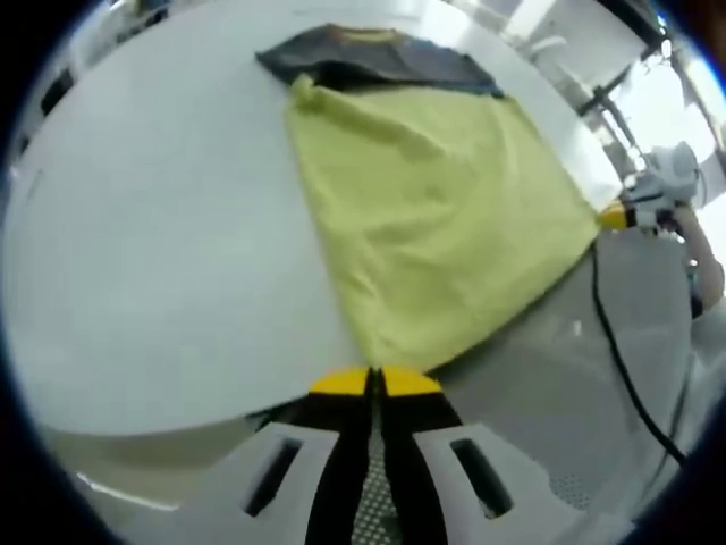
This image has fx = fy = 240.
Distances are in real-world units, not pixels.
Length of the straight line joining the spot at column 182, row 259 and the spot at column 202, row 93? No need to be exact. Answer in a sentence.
I get 187 mm.
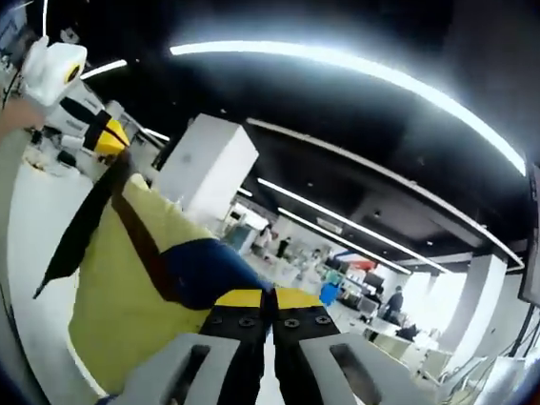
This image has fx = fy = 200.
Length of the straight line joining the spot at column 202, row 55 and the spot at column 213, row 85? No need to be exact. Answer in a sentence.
I get 627 mm.
